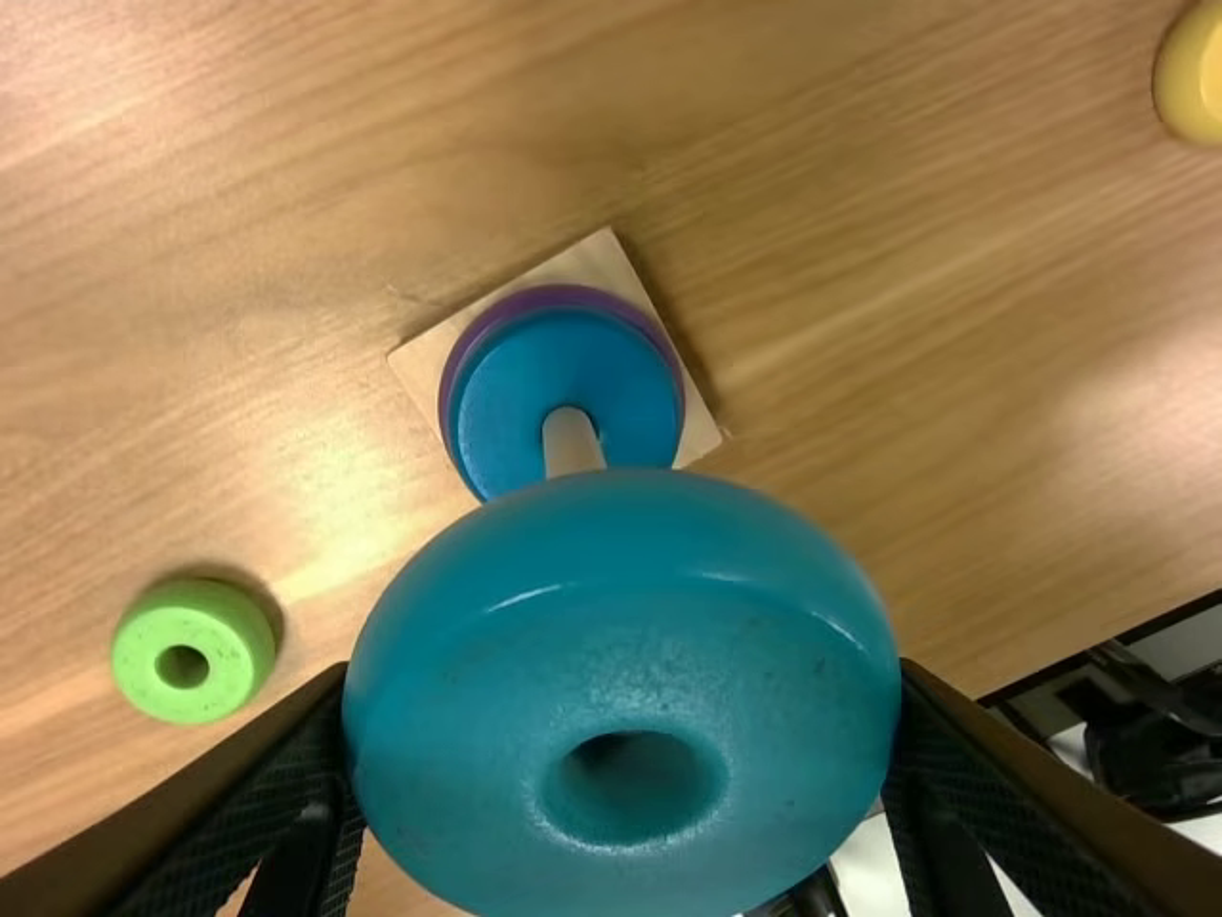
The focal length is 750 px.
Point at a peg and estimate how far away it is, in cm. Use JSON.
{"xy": [569, 446], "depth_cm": 18.6}
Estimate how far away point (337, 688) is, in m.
0.078
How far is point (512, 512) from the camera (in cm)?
7.5
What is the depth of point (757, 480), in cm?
28.9
